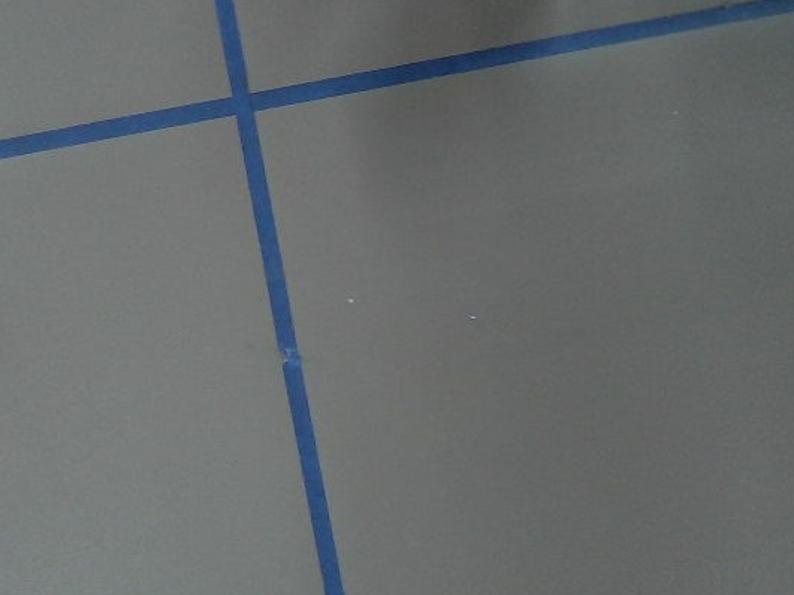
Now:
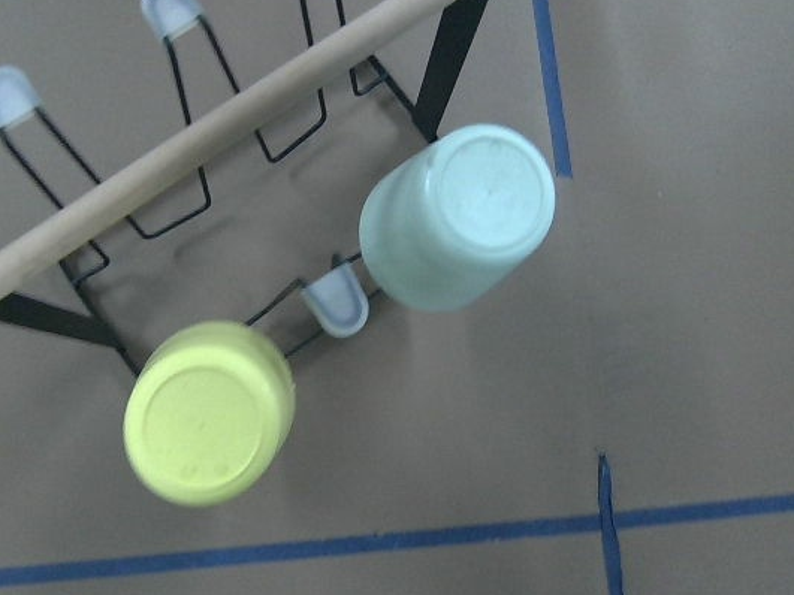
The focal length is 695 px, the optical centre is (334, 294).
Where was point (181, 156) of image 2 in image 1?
out of view
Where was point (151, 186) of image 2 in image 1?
out of view
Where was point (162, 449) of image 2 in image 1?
out of view
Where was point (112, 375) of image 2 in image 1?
out of view
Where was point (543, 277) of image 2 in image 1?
out of view
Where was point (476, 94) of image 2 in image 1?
out of view
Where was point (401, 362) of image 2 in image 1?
out of view
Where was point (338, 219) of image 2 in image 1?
out of view
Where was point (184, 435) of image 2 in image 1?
out of view
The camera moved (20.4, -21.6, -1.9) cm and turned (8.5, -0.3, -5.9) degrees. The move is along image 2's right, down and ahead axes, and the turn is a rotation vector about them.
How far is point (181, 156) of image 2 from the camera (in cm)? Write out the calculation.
Match in image 1: out of view, so can't triangulate
Depth by eye ≈ 25.5 cm
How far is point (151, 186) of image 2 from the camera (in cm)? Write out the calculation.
Match in image 1: out of view, so can't triangulate
Depth by eye ≈ 25.8 cm
